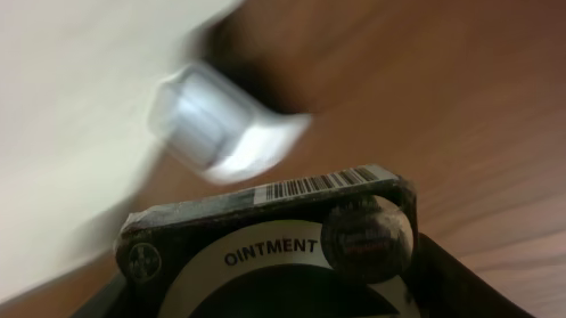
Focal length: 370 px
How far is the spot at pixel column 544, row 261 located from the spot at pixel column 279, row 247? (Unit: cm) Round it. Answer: 28cm
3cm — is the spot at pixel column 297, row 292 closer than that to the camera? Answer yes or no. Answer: No
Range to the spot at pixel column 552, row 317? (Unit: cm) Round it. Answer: 27cm
